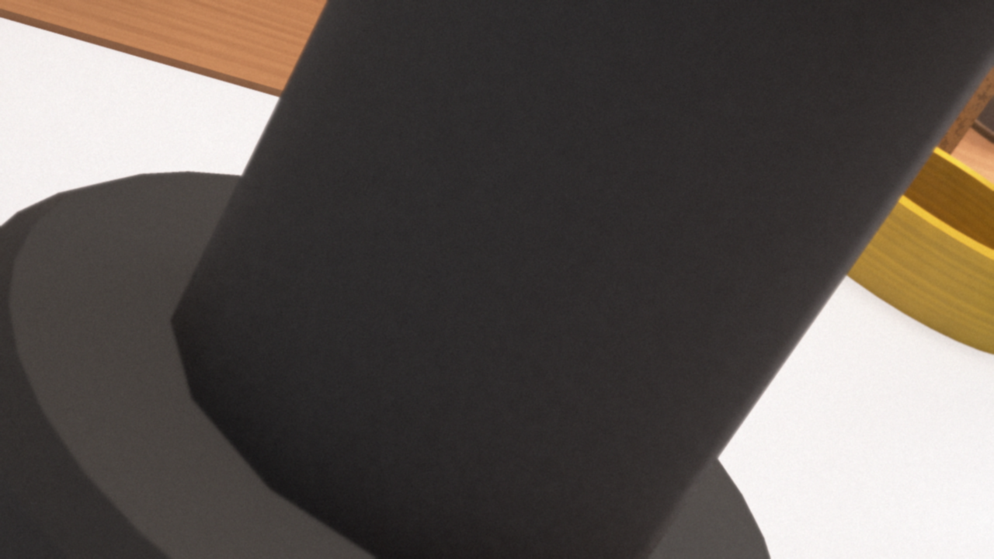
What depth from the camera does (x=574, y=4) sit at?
12.2cm

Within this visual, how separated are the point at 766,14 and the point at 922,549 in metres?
0.194

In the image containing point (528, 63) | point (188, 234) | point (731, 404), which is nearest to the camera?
point (528, 63)

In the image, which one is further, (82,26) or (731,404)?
(82,26)

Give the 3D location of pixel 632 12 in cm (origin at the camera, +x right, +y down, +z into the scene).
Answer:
(1.1, -2.1, 12.0)

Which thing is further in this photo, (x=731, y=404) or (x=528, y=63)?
(x=731, y=404)

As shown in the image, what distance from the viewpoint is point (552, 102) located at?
0.124m

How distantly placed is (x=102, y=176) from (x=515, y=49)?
0.478 feet

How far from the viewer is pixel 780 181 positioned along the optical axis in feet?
0.416

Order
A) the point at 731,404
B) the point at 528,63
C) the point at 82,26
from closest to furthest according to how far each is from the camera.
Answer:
the point at 528,63, the point at 731,404, the point at 82,26

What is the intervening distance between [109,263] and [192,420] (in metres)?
0.025

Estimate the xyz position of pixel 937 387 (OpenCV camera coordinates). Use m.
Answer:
(0.106, 0.026, 0.371)

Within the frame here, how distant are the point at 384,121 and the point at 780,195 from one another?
34mm

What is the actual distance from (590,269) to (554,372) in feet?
0.035

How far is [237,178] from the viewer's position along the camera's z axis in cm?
19.4

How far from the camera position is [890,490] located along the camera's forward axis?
12.02 inches

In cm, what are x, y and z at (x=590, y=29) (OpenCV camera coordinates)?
(0.7, -2.0, 12.2)

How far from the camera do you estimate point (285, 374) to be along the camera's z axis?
0.462 feet

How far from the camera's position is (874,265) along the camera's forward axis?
0.400 metres

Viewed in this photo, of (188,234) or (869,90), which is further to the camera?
(188,234)

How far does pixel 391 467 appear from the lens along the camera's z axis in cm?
13.9

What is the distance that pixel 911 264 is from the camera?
0.396m
